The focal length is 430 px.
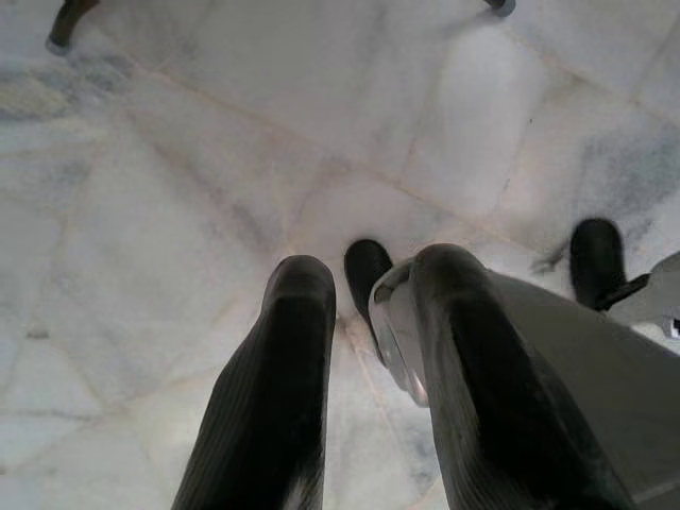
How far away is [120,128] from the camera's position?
0.61 metres

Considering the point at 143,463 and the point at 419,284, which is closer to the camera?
the point at 419,284

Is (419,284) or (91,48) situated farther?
(91,48)

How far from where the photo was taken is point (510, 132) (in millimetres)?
620

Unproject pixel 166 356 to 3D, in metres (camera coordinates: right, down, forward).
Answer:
(-0.262, 0.151, 0.638)

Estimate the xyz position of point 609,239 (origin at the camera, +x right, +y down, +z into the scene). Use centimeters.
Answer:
(36.9, -2.0, 60.0)

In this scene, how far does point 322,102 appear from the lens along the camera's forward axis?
61.1 cm

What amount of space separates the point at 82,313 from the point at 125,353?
85mm

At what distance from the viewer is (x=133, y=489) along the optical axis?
66.1cm

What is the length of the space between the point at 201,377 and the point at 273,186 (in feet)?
0.99

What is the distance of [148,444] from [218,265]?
11.71 inches

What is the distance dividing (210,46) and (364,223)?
0.33 m

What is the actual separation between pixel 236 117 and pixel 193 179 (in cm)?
10.6

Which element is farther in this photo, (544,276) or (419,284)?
(544,276)

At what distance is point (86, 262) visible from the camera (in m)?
0.63

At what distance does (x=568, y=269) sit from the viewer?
0.63 metres

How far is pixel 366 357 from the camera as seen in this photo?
2.101 ft

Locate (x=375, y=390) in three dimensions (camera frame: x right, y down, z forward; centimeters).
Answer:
(4.7, 20.3, 64.5)

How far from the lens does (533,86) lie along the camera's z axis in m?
0.63

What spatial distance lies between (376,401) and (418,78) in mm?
475

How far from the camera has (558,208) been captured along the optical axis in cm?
62.3
